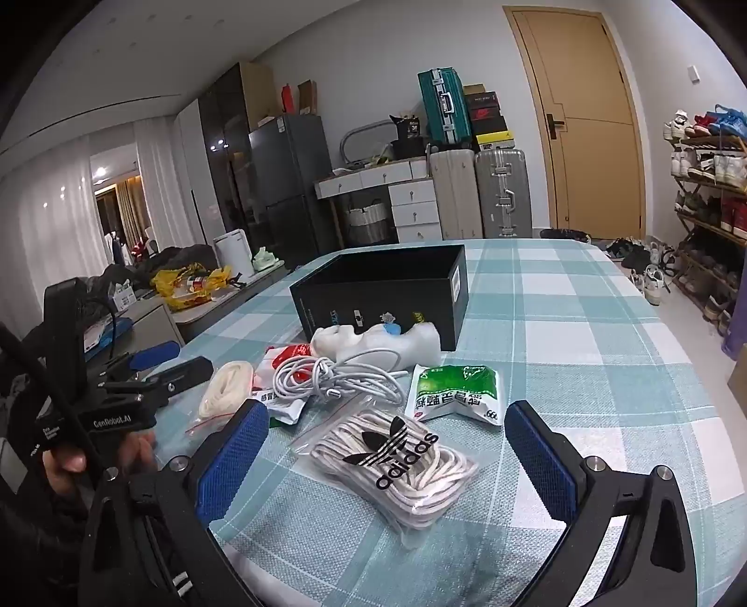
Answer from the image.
* **approx. length of the green packet:** 2.9 inches
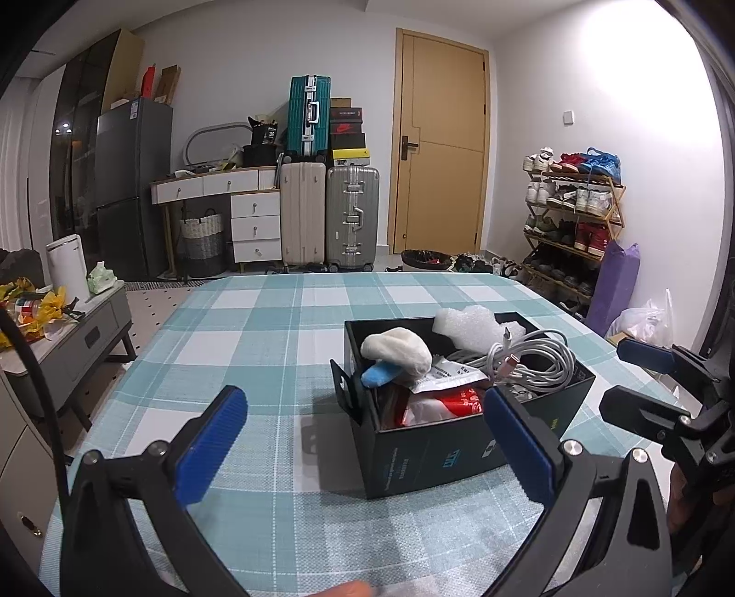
* **approx. length of the white plush toy:** 1.6 inches
